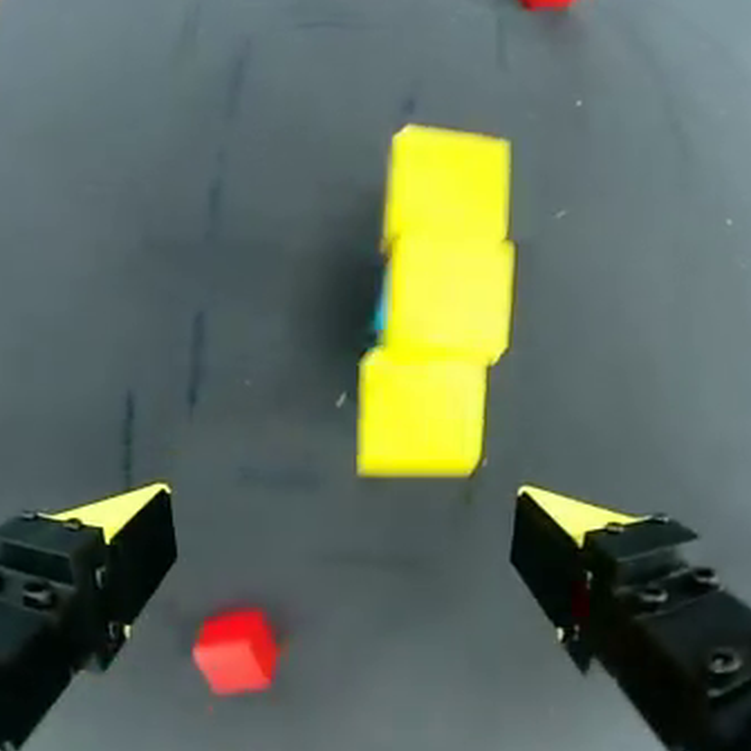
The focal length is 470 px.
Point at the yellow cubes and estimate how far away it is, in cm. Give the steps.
Pixel: (447, 299)
Edges: (385, 300), (511, 318)
Size in pixels = √((511 - 385)² + (318 - 300)²) = 127 px
True size ≈ 3.4 cm
Depth = focal length · true size / size in pixels = 470 · 3.4 / 127 = 12.6 cm
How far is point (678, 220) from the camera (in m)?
0.20
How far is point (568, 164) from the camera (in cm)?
20.6
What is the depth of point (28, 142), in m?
0.21
